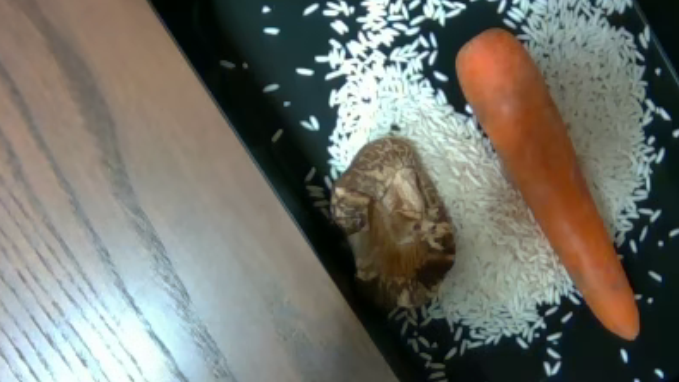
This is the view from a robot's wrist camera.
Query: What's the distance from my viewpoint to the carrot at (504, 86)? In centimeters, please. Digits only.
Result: 20.8
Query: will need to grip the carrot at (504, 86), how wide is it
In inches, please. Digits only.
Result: 0.9
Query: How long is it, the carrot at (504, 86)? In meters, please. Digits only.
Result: 0.137
